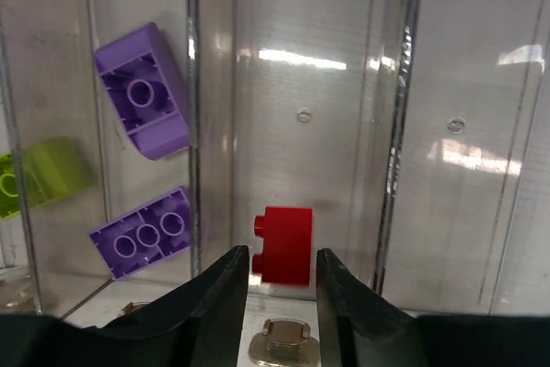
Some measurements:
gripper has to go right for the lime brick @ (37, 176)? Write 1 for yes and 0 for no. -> 0
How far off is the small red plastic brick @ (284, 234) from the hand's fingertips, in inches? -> 0.4 in.
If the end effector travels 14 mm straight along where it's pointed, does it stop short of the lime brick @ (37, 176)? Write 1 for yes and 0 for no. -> 1
